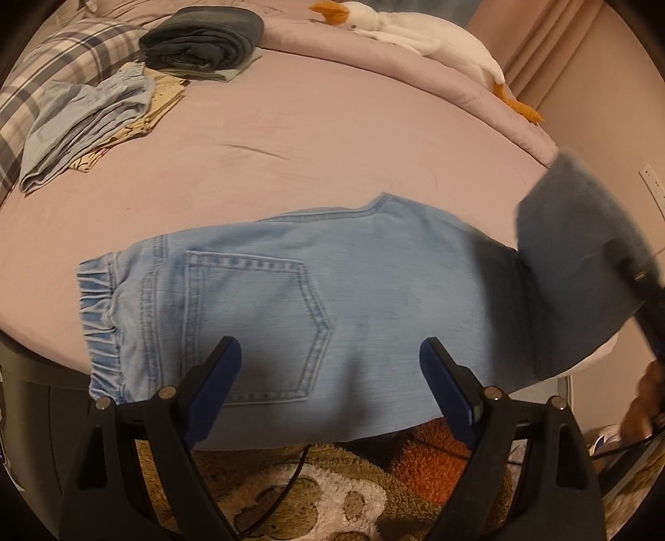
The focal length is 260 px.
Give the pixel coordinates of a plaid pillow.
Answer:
(50,70)

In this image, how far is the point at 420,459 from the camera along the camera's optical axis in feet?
0.81

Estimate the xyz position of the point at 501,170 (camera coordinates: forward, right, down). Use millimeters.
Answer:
(415, 349, -209)

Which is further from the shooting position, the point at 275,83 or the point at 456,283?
the point at 275,83

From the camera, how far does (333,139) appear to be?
11.41 inches

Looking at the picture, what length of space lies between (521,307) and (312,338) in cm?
26.0

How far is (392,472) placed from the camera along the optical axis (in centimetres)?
24.7

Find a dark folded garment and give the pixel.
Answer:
[204,40]

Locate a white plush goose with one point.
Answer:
(415, 35)

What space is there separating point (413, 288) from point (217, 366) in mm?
179

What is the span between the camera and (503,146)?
505mm

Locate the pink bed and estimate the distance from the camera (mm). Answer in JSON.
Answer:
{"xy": [290, 137], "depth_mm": 271}

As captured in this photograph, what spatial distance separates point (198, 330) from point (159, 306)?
0.03 metres

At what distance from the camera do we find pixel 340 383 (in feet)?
0.55

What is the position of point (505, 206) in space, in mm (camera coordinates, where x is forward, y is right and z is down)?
(351, 293, -110)

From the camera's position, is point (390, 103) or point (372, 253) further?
point (390, 103)

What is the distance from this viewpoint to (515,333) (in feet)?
0.77

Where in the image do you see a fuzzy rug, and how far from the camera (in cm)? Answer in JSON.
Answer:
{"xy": [332, 490], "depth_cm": 17.1}

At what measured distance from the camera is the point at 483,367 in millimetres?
206

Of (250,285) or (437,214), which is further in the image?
(437,214)

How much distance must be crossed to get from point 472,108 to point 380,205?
23.32 inches

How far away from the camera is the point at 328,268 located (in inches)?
7.96
